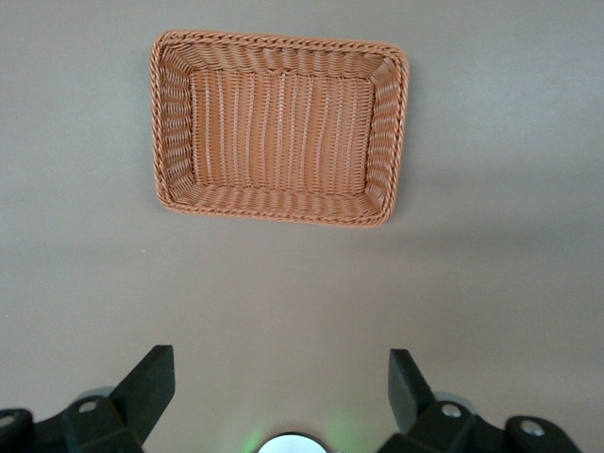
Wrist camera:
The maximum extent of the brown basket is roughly 13.6 in.
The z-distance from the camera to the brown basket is 21.9 in.
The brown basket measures 9.5 in across.
